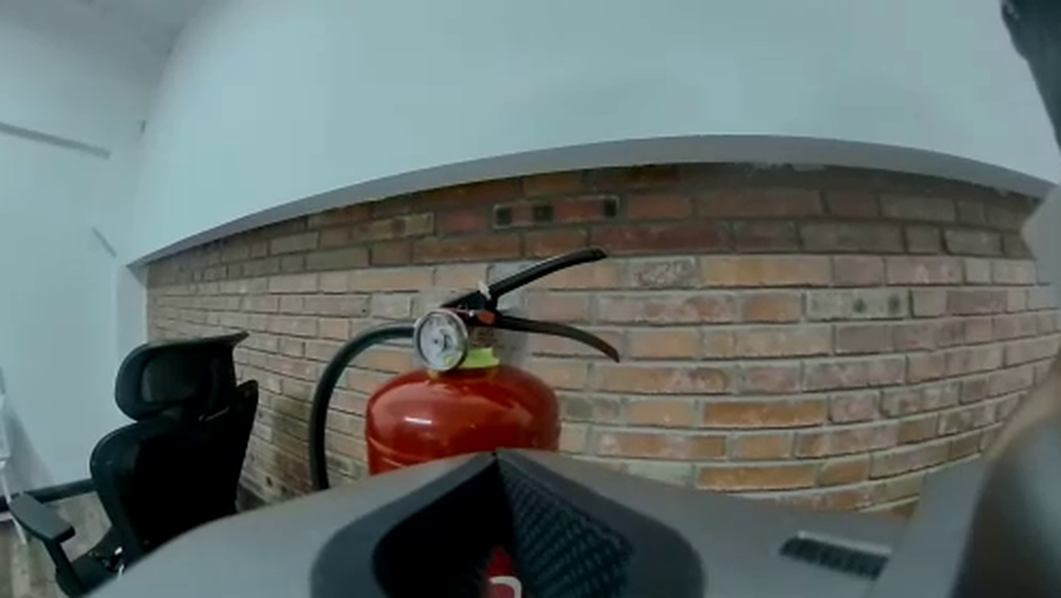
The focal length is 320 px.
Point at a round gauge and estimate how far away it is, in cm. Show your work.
Pixel: (440, 334)
Opposite edges: (441, 310), (441, 370)
Size in pixels = 370 - 310 = 60 px
Real size: about 3.6 cm
Depth = focal length * real size / size in pixels = 320 * 3.6 / 60 = 19.2 cm
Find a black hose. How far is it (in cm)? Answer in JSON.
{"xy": [383, 334], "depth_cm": 22.8}
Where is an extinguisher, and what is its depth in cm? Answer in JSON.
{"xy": [468, 402], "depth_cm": 17.1}
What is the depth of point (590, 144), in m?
0.41
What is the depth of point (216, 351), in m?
0.53
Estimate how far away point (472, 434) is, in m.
0.16
